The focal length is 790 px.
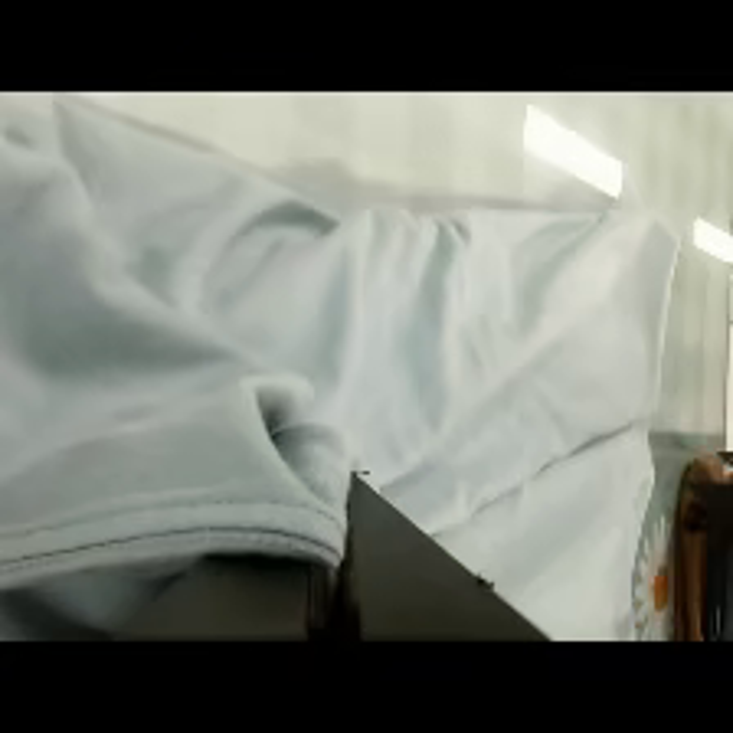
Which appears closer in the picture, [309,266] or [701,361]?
[309,266]

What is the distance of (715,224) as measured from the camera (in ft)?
2.424

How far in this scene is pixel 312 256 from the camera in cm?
32.1

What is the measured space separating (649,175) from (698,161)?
120 mm

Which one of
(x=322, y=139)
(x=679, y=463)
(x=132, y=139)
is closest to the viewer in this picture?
(x=132, y=139)

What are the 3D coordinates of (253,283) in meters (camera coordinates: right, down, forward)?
(-0.033, -0.037, 0.299)

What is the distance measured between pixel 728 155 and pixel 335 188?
0.576 m

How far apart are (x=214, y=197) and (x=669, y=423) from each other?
20.06 inches

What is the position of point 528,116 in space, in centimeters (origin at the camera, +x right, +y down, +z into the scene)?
(11.2, -15.8, 47.0)

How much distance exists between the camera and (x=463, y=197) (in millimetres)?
421

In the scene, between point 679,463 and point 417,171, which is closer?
point 417,171

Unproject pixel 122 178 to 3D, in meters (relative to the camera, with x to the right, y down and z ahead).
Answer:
(-0.071, -0.065, 0.256)

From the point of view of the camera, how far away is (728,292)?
0.780m

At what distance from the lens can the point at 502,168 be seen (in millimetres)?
451

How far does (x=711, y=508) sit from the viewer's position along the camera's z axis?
683 millimetres

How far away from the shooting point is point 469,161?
16.73 inches

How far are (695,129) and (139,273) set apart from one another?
1.988 feet

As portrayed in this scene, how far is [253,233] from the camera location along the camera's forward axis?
0.301 metres

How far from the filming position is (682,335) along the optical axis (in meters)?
0.682

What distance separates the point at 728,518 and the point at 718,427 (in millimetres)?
121

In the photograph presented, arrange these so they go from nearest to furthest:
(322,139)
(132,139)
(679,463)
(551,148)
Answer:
1. (132,139)
2. (322,139)
3. (551,148)
4. (679,463)

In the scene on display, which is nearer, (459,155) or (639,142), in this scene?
(459,155)

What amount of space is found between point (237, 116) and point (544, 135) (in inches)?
9.96
